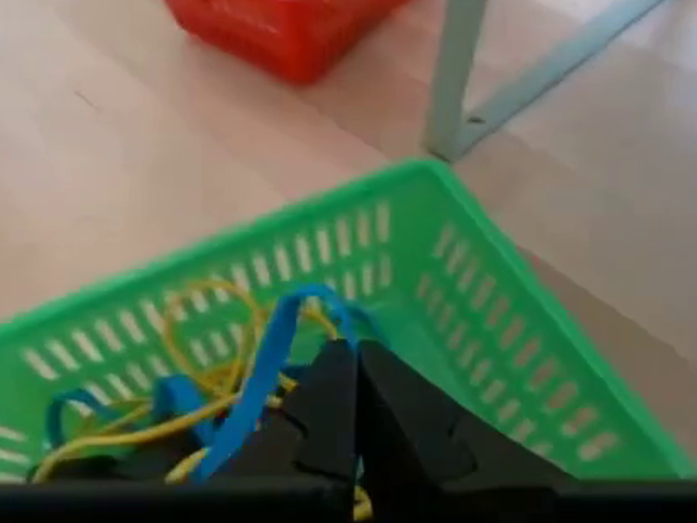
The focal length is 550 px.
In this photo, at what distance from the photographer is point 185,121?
10.33 inches

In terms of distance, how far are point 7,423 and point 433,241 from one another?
13.7 centimetres

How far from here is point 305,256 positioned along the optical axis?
0.176m

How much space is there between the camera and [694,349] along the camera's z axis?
193 millimetres

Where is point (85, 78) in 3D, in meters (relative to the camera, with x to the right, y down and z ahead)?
(-0.139, -0.097, 0.282)

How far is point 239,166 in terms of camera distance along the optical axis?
0.245m

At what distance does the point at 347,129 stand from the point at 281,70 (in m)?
0.049

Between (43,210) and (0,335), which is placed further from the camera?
(43,210)

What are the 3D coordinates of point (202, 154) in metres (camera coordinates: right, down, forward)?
(-0.068, -0.049, 0.250)

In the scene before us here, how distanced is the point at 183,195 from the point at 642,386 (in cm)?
18.9

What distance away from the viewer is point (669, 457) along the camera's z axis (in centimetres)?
13.0

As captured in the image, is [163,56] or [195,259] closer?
[195,259]

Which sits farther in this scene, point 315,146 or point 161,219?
point 315,146

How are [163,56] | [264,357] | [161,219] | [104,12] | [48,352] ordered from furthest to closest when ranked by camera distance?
[104,12] → [163,56] → [161,219] → [48,352] → [264,357]

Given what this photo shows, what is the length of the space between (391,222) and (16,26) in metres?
0.275

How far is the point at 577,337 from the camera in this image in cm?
15.4

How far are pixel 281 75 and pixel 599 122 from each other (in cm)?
15.0

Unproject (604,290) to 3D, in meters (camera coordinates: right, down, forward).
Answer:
(0.093, 0.011, 0.207)

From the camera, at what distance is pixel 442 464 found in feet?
0.203

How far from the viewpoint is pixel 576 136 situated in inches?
9.87

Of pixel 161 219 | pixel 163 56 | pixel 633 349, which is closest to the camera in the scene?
pixel 633 349

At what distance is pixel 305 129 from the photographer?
258mm

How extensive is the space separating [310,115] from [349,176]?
0.043 m
